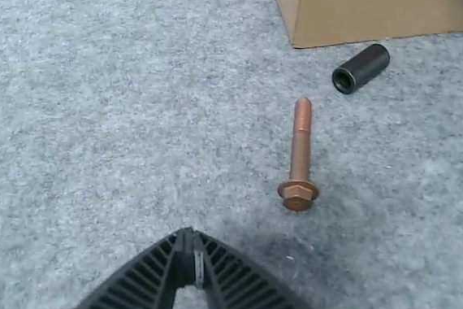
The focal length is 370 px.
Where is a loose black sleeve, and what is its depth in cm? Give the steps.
Position in the image: (361, 68)
Endpoints: (352, 56), (369, 81)
Apparent size = sqrt((369 - 352)^2 + (81 - 56)^2) = 30 px
Actual size: about 1.8 cm
Distance = focal length * actual size / apparent size = 370 * 1.8 / 30 = 22.2 cm
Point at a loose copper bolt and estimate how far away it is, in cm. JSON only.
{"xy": [300, 156], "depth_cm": 20.1}
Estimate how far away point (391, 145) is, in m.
0.214
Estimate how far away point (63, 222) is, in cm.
19.9
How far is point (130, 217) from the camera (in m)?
0.199
